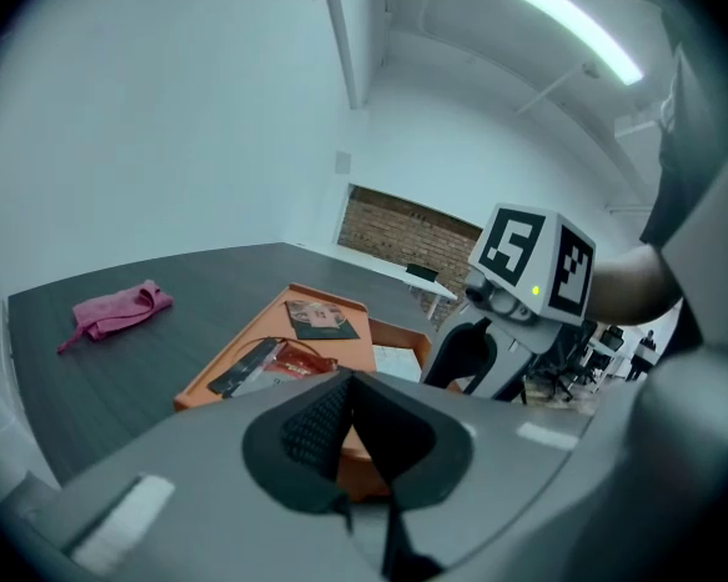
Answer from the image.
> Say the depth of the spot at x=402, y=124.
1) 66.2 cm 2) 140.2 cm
2) 140.2 cm
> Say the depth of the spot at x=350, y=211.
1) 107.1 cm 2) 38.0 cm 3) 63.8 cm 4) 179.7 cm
4) 179.7 cm
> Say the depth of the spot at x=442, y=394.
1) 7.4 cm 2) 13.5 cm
1) 7.4 cm
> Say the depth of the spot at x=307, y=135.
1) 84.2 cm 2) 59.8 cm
1) 84.2 cm
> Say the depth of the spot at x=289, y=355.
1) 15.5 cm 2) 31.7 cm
1) 15.5 cm
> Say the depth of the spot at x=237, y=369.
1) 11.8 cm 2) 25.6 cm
1) 11.8 cm
